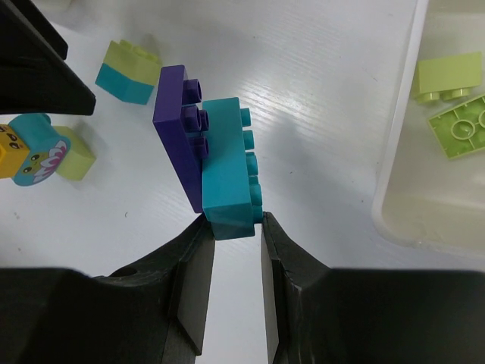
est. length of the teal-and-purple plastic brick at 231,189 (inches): 3
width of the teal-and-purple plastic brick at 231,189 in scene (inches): 1
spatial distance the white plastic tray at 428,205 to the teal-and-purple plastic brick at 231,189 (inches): 6
